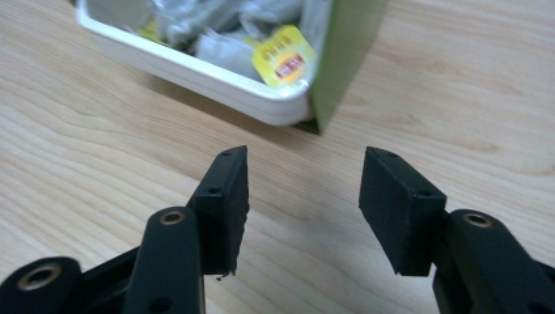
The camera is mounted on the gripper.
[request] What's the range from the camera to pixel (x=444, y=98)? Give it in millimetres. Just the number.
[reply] 198
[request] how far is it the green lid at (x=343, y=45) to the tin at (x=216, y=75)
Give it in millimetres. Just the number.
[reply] 74
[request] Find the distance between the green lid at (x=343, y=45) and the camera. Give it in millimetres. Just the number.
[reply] 155
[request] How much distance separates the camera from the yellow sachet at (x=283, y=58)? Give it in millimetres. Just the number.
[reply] 143
